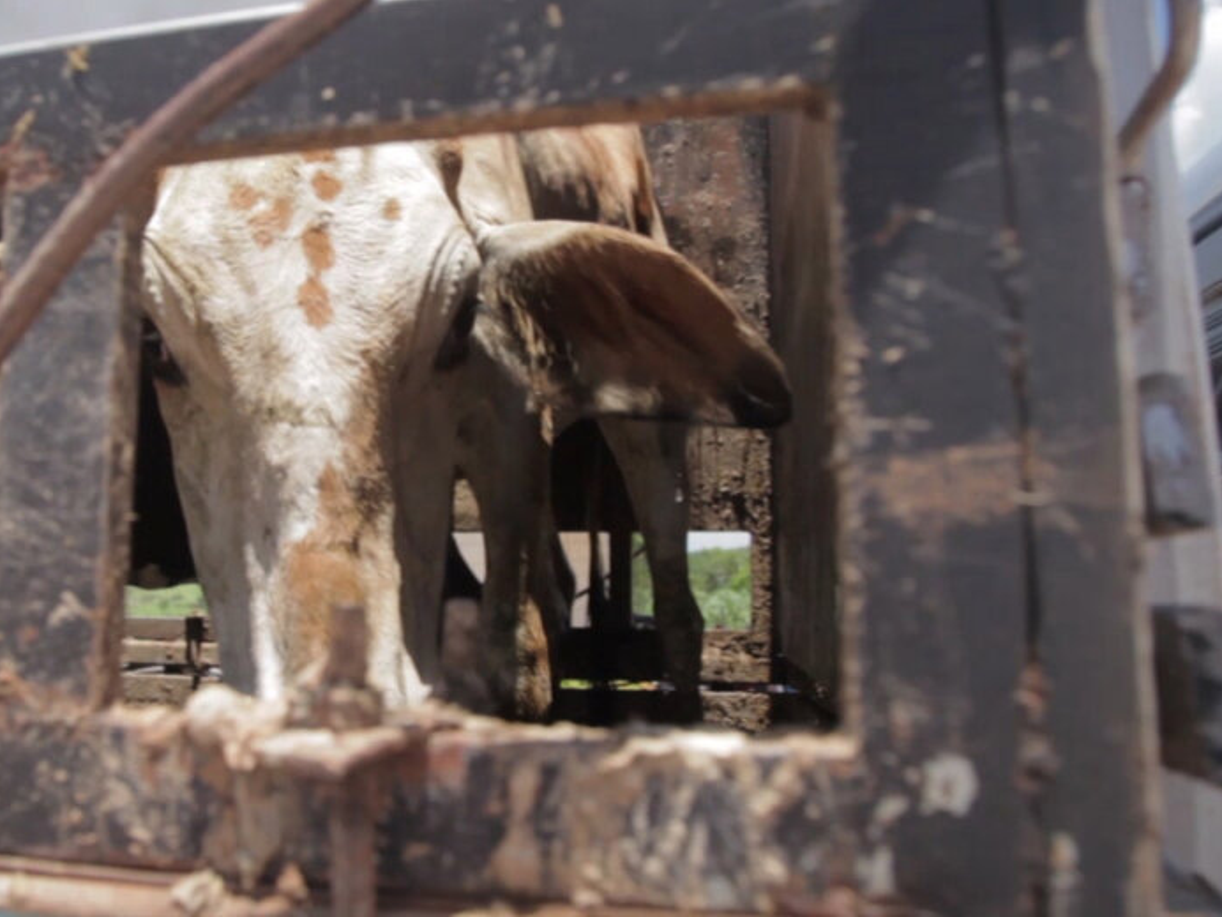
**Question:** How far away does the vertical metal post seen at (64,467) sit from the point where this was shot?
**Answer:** 1.02 meters

